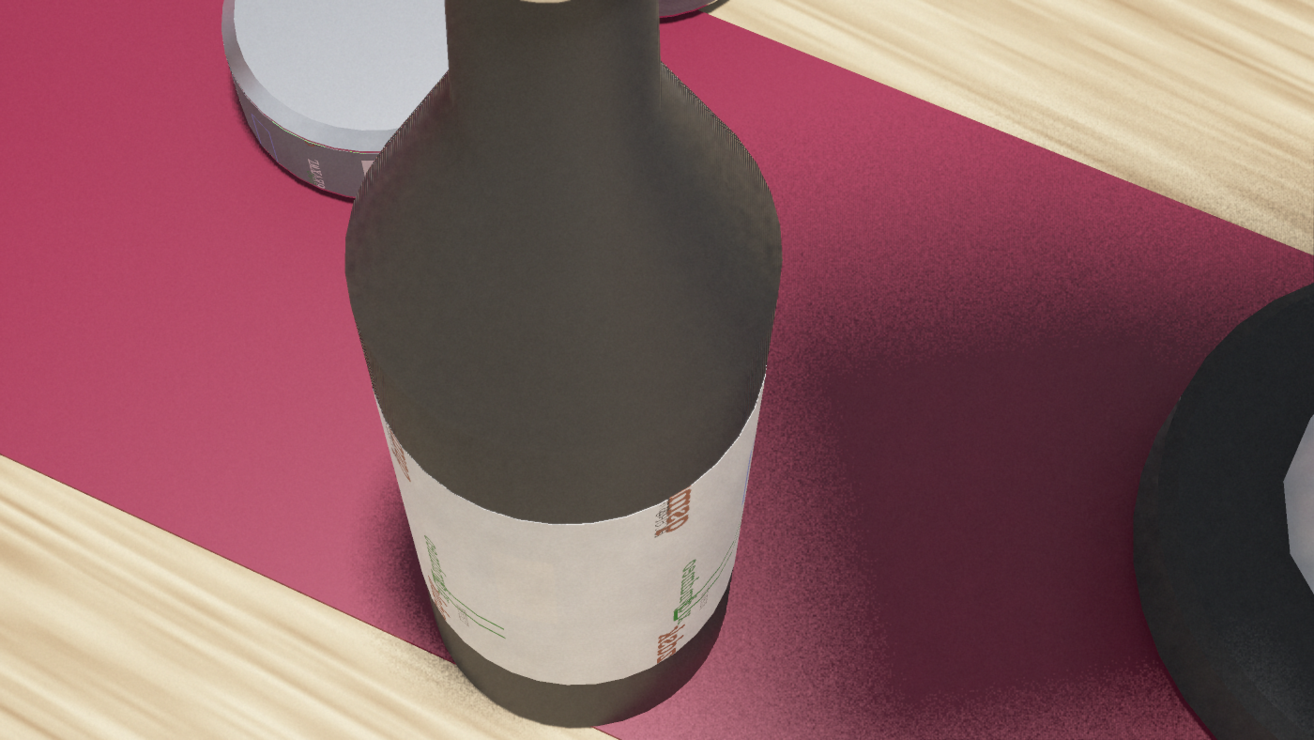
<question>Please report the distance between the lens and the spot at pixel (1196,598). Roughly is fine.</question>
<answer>497 millimeters</answer>
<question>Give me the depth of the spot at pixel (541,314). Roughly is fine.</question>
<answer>325 millimeters</answer>
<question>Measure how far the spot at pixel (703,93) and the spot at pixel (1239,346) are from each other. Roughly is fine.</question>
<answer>166 millimeters</answer>
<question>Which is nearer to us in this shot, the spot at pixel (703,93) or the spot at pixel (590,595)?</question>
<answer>the spot at pixel (590,595)</answer>
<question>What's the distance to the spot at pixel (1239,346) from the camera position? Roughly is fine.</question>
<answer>523 millimeters</answer>
